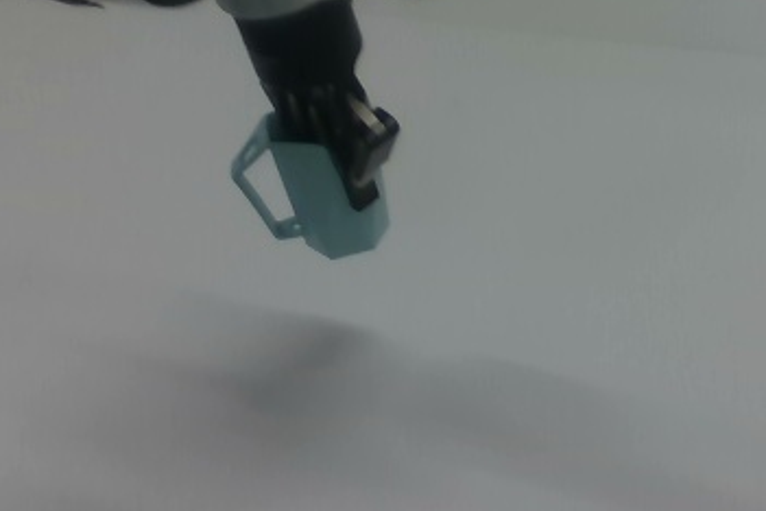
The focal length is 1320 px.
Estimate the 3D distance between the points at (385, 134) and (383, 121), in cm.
1.1
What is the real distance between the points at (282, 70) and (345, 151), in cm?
8.7
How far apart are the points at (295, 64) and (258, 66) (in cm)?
3.0
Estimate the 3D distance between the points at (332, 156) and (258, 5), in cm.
16.1
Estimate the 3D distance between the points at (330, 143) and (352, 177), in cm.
4.2
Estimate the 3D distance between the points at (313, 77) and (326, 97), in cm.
2.7
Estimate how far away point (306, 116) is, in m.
0.90
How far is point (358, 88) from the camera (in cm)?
86.0
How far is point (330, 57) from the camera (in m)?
0.84
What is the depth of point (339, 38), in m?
0.84
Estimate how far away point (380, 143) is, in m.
0.87
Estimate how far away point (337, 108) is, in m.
0.86
